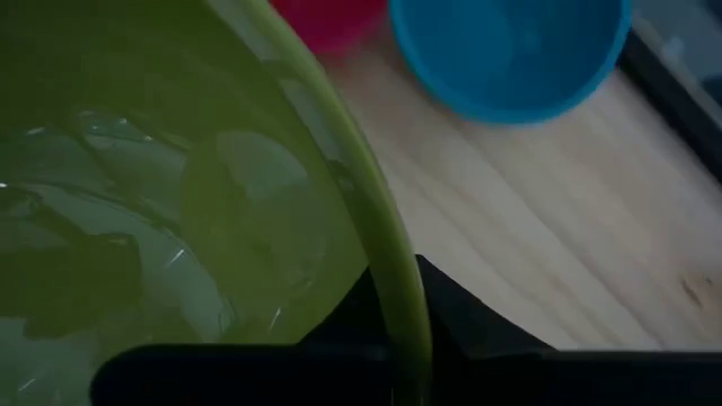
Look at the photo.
range to the surface at (666, 178): 30.5 cm
less depth (the surface at (598, 68) vs the surface at (595, 149)): the surface at (598, 68)
range the surface at (598, 68) to the surface at (595, 149): 9.7 cm
distance camera to the surface at (446, 228): 29.0 cm
the surface at (530, 150) depth from viewpoint: 29.3 cm
depth of the surface at (653, 281): 31.0 cm
